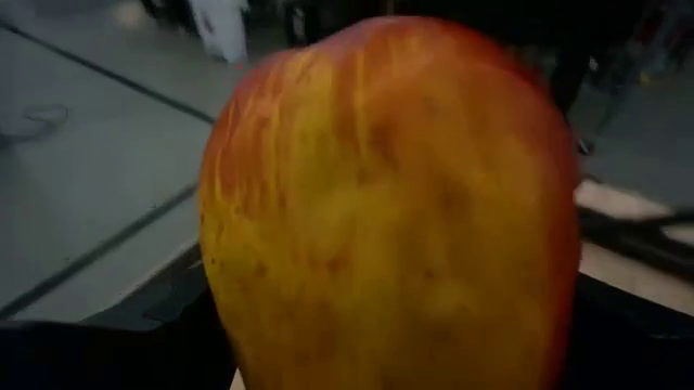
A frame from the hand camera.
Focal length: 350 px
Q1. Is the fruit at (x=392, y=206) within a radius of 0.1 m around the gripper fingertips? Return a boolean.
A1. True

